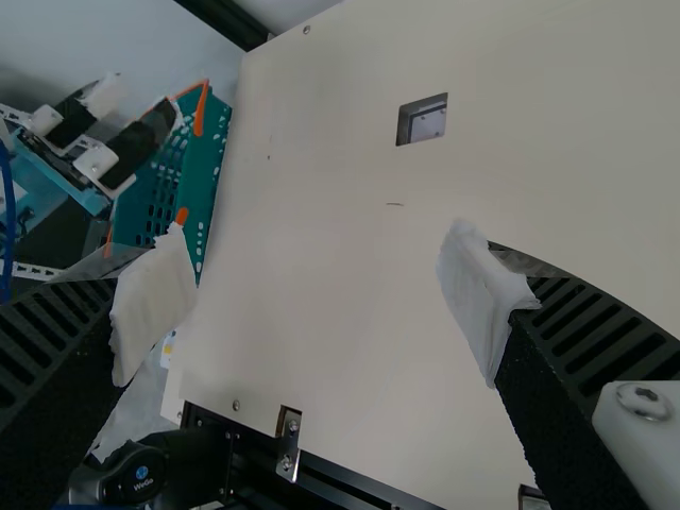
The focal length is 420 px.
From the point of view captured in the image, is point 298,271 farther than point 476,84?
Yes

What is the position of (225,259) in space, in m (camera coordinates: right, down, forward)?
(-0.182, 0.008, 0.659)

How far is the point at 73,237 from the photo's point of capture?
115.9 cm

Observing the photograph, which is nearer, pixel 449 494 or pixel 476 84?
pixel 449 494

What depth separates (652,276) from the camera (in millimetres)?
301

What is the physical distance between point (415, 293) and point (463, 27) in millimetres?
294

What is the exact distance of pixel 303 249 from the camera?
54.8 cm

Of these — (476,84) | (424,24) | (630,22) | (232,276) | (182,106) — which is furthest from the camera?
(182,106)

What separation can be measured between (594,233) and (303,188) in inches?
14.07

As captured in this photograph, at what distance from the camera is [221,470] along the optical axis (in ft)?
1.818

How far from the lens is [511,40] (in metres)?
0.410

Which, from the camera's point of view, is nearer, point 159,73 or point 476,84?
point 476,84

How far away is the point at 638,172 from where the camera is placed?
0.319 m

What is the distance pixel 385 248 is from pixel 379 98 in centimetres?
19.1

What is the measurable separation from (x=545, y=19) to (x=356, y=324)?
35.6 cm

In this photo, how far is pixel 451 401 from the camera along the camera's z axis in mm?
377

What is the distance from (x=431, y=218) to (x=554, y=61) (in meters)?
0.181

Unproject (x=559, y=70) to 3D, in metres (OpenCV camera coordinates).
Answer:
(0.197, -0.166, 0.373)

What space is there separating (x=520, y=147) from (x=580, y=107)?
5.6 centimetres

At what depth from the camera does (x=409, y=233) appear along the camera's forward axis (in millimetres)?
445

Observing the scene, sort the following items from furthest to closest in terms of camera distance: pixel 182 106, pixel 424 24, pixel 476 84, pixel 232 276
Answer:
pixel 182 106 > pixel 232 276 > pixel 424 24 > pixel 476 84

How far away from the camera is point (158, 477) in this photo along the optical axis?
18.98 inches

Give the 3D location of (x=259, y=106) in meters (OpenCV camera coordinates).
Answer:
(-0.134, -0.243, 0.686)
